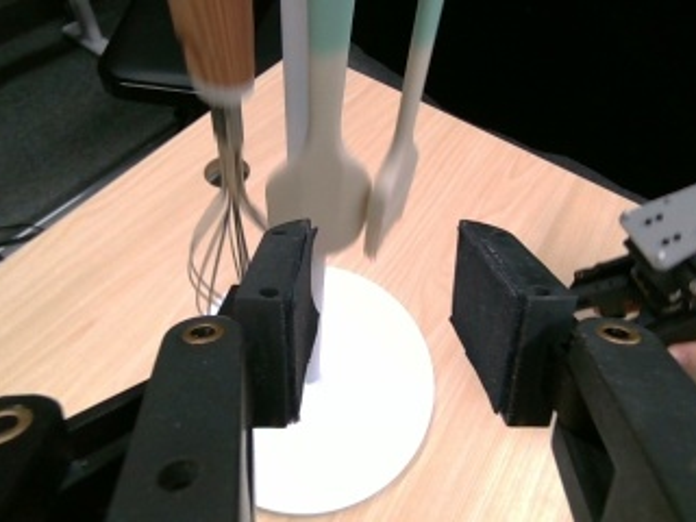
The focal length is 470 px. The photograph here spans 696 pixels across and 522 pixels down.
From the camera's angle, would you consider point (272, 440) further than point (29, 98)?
No

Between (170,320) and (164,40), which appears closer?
(170,320)

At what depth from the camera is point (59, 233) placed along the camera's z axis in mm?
459

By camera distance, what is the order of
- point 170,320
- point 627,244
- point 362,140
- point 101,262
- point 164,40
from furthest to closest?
point 164,40, point 362,140, point 101,262, point 170,320, point 627,244

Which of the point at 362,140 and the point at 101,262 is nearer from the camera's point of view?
the point at 101,262

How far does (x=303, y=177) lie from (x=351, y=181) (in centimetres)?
1.9

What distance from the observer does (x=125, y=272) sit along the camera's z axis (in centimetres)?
44.1

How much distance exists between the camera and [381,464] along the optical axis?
0.353 metres

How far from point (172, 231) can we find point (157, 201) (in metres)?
0.045

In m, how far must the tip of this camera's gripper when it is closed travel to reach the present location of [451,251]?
0.387

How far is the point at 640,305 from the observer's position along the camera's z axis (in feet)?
1.165

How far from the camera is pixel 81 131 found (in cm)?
142.3

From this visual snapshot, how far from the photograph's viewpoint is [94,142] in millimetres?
1401

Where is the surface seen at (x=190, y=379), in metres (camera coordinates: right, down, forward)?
(-0.021, 0.016, 0.064)

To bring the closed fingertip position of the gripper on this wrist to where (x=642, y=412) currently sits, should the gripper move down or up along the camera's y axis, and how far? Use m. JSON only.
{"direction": "down", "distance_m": 0.017}

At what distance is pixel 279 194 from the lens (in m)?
0.178

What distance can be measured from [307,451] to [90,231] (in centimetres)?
30.2

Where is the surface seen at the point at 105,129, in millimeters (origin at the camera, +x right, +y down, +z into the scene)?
(-735, -400, 1435)

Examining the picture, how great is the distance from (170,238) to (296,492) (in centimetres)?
26.7

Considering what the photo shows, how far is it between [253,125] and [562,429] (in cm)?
55.0

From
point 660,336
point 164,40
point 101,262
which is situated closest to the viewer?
point 660,336

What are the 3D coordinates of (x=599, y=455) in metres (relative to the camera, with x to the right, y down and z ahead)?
(0.039, 0.030, 0.071)

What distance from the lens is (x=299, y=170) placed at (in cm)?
16.7

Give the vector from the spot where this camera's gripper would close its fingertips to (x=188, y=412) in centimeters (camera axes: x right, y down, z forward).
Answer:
(-3.1, 1.7, -5.3)

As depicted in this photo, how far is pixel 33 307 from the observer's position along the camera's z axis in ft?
1.355

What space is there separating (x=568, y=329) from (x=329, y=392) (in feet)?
1.047

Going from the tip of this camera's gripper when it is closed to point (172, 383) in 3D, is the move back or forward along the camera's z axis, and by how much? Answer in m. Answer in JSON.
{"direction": "back", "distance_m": 0.048}
